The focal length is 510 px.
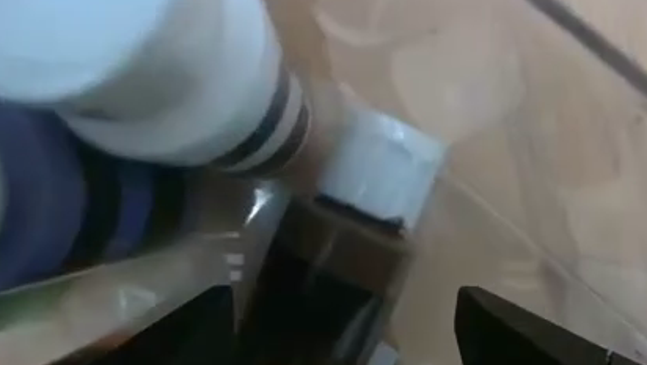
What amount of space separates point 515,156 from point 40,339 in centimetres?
15.1

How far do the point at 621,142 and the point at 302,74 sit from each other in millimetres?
90

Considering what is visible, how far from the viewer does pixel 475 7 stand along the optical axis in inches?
5.70

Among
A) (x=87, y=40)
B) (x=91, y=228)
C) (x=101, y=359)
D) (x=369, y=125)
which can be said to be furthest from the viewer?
(x=369, y=125)

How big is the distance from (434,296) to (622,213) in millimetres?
56

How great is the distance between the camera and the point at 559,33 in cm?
14.3

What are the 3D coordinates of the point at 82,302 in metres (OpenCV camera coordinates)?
(-0.073, 0.036, 0.149)

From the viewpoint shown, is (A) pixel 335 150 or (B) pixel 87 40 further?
(A) pixel 335 150

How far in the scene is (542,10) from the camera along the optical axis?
0.144 metres

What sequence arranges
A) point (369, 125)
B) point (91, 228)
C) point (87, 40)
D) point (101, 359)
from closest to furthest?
1. point (87, 40)
2. point (101, 359)
3. point (91, 228)
4. point (369, 125)

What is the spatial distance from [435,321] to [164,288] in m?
0.080

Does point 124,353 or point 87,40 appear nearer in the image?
point 87,40

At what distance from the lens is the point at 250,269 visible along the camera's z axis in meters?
0.146

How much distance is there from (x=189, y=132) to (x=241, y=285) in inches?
3.28

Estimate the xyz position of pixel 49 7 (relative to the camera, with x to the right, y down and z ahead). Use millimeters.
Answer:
(-24, -16, 45)

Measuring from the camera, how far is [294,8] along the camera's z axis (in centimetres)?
14.8

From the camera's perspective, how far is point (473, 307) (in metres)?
0.097

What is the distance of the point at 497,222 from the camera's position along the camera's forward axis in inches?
5.60

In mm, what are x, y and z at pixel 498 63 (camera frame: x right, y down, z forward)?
(48, -32, 144)

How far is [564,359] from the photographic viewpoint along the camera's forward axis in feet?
0.234

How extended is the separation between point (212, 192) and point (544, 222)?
0.308ft

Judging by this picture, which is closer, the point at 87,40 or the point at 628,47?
the point at 87,40

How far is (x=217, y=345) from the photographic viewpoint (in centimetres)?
8.6
